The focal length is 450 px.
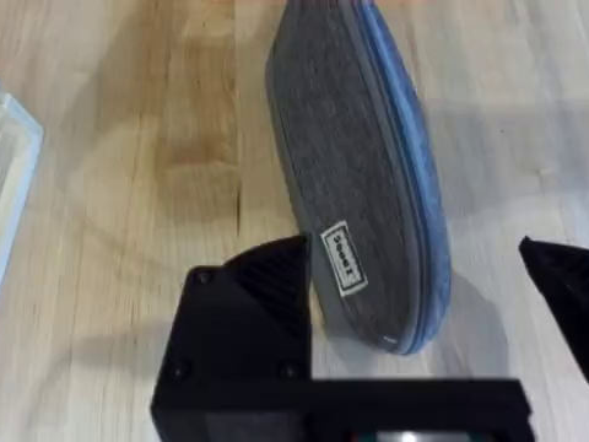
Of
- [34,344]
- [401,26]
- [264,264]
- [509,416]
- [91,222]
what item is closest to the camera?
[509,416]

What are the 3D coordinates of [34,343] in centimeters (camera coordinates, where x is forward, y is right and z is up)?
(25.3, -14.3, -6.7)

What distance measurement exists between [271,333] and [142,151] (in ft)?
0.705

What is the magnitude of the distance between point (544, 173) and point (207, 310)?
279 mm

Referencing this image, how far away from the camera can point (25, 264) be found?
0.876 ft

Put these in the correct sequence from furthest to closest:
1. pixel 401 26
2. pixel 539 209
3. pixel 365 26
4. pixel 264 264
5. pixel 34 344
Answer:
1. pixel 401 26
2. pixel 539 209
3. pixel 34 344
4. pixel 365 26
5. pixel 264 264

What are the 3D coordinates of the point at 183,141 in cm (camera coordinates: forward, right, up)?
(29.9, -7.3, 5.2)

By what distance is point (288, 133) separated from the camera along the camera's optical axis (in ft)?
0.904

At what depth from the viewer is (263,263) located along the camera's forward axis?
15.2 cm

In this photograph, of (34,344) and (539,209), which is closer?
(34,344)

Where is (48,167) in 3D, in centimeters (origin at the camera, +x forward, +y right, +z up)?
(28.8, -15.4, 3.3)

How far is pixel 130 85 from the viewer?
1.023 feet

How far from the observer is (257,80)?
1.047 ft

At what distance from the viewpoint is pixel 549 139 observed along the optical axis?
0.320 m

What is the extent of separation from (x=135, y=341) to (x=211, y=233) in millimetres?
75

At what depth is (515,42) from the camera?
348 millimetres

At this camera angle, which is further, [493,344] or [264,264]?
[493,344]

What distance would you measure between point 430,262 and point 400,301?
0.026 metres

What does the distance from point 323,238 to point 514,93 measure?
202 millimetres

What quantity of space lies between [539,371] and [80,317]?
27.2 centimetres

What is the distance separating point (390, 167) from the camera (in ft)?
0.613

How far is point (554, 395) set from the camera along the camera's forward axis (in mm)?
259

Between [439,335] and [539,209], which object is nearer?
[439,335]
